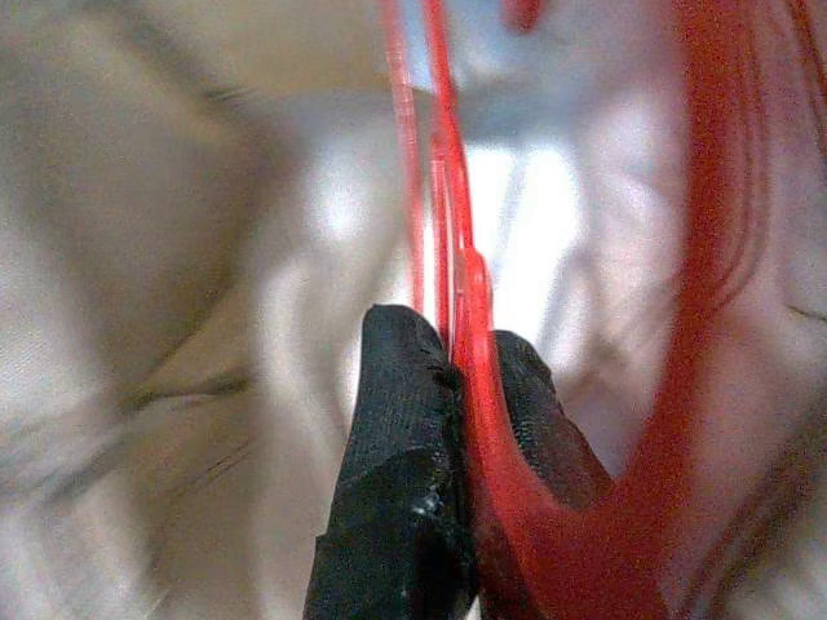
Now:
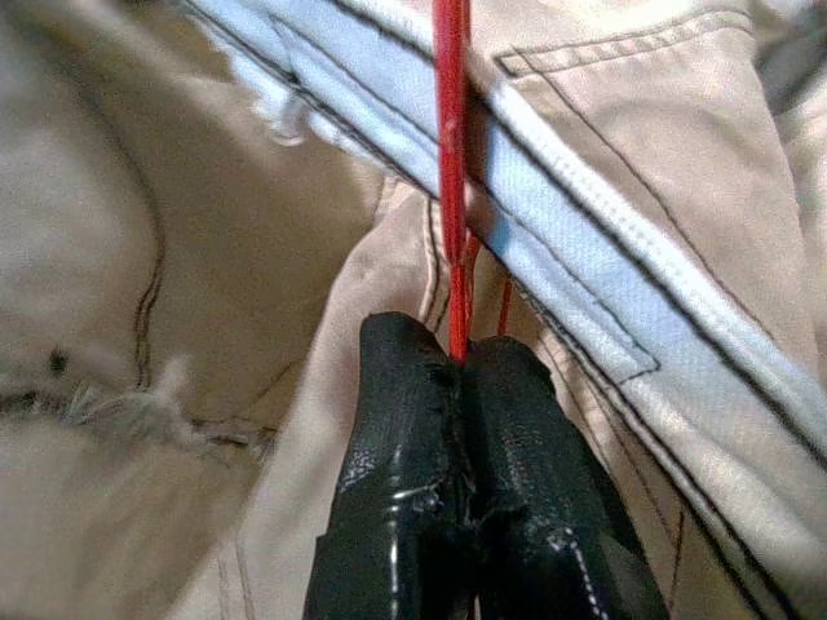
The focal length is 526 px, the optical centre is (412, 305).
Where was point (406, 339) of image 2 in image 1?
on the gripper
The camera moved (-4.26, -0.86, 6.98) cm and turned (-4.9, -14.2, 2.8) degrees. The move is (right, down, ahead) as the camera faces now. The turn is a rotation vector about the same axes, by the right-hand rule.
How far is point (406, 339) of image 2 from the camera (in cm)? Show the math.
Same point in image 1: it moves with the camera, so can't triangulate
Depth ≈ 8.2 cm
